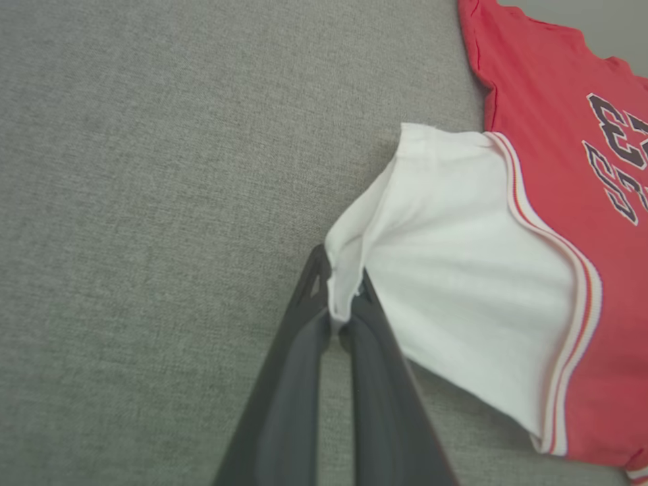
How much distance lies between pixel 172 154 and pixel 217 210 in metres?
0.032

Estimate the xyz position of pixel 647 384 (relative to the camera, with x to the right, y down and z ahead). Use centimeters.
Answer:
(16.7, 7.3, 16.4)

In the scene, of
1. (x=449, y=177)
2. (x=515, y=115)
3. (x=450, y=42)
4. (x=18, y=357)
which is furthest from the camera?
(x=450, y=42)

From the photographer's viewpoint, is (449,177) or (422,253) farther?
(449,177)

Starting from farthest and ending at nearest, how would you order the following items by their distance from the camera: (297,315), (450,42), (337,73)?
(450,42) → (337,73) → (297,315)

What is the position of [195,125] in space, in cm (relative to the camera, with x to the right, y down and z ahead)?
(-5.8, -5.4, 14.5)

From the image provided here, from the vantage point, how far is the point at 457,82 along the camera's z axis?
21.8 cm

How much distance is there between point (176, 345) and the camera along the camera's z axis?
0.115 metres

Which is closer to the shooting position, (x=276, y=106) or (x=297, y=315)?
(x=297, y=315)

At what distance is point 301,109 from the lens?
16.7 centimetres

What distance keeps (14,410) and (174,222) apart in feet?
0.252

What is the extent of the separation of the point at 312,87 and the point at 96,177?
11.4 cm

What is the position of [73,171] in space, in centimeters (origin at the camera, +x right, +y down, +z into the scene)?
(-9.7, -2.8, 12.3)

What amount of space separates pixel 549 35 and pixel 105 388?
0.439m

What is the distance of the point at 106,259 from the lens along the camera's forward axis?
116mm

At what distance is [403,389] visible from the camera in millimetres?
62

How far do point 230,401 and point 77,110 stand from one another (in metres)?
0.134

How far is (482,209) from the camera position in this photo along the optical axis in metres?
0.164

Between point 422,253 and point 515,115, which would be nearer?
point 422,253

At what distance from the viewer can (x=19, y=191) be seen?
115mm

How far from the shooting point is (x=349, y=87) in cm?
18.4

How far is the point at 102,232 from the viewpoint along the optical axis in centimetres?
11.9

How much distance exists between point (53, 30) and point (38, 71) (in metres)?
0.029
